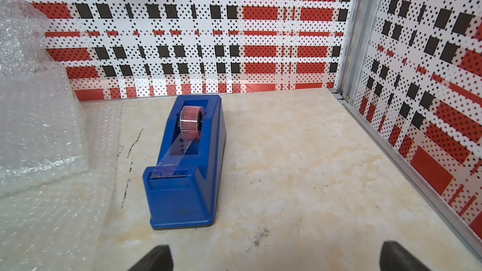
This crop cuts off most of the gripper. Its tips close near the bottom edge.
### How far are the tips of the gripper jaws from the bubble wrap sheet @ (21, 129)? Use cm.
36.1 cm

### How distant is the blue tape dispenser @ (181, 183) from the gripper fingertips? Use cm.
13.1 cm

